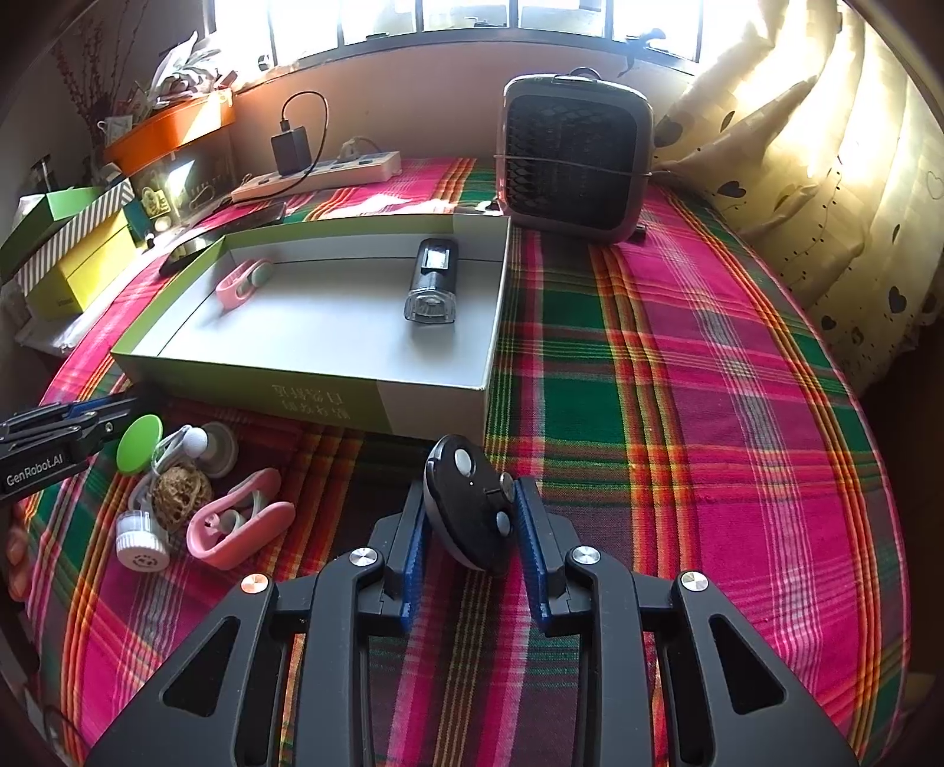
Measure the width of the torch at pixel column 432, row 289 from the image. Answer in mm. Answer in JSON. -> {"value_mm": 24}
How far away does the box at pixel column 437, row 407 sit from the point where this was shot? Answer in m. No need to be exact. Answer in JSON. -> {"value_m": 0.13}
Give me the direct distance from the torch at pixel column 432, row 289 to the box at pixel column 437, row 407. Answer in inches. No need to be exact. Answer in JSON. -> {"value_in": 3}
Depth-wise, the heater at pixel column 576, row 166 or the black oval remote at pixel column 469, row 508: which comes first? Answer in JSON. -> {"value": "black oval remote"}
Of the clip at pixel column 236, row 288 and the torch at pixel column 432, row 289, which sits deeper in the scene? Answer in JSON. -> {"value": "clip"}
